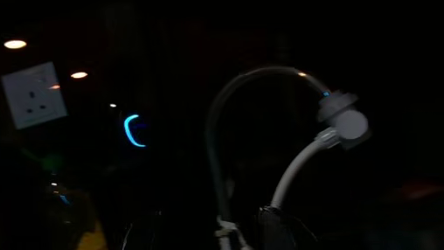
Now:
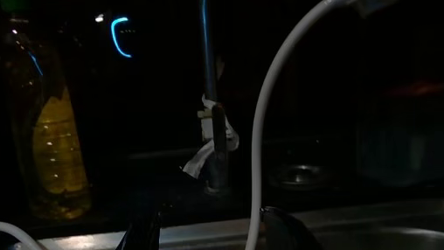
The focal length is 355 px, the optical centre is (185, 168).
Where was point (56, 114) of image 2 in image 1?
[91, 246]
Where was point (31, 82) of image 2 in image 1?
[68, 221]
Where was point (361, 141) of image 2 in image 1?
[371, 240]
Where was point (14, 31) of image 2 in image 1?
[53, 184]
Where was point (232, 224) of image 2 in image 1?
out of view
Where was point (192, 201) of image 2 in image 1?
out of view
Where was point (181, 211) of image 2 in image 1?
out of view
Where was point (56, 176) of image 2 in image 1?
out of view
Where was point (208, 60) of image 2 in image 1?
[219, 188]
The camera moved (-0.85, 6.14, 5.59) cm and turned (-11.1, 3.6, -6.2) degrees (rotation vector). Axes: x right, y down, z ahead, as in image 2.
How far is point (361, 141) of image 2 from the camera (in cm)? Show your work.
Match in image 1: (371, 240)
Lens distortion: small
Without the rotation = (371, 240) rotated by (11.1, -3.6, 6.2) degrees = (335, 187)
Parallax in y = 187 - 141 = 46 px
Pixels from centre = 187 - 168 = 19 px
Depth = (focal length * move down - pixels from centre * move ahead) / parallax = (355 * 6.14 - 19 * 5.59) / 46 = (2179.7 - 106.21) / 46 = 2073.49 / 46 = 45.1 cm
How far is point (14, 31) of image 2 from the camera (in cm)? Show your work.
Match in image 1: (53, 184)
Lens distortion: small
Without the rotation = (53, 184) rotated by (11.1, -3.6, 6.2) degrees = (28, 98)
Parallax in y = 98 - 31 = 67 px
Pixels from centre = 98 - 168 = -70 px
Depth = (focal length * move down - pixels from centre * move ahead) / parallax = (355 * 6.14 - (-70) * 5.59) / 67 = (2179.7 - (-391.3)) / 67 = 2571 / 67 = 38.4 cm
